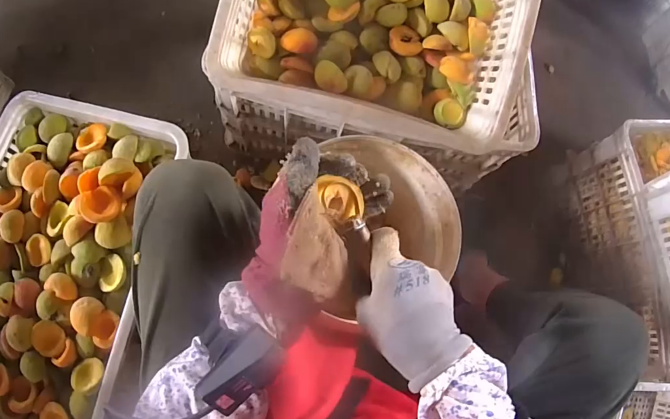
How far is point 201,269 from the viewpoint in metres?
0.335

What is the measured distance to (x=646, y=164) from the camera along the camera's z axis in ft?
2.079

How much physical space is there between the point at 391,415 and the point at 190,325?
22.1 cm

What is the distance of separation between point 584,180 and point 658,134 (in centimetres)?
22.2

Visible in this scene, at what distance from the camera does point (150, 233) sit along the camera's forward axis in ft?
1.080

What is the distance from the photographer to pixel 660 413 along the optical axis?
2.338 feet

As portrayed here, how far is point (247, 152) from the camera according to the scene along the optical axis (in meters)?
0.772

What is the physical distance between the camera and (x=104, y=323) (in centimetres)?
43.4

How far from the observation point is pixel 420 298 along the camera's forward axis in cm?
29.8

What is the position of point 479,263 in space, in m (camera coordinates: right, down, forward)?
(0.281, 0.099, 0.742)

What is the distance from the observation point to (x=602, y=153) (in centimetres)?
67.2

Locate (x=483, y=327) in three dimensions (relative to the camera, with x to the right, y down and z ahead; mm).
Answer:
(240, 183, 596)

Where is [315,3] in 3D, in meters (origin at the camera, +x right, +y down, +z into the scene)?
(-0.025, -0.311, 0.548)

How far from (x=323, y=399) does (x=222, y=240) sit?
0.631 feet

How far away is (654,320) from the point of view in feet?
1.855
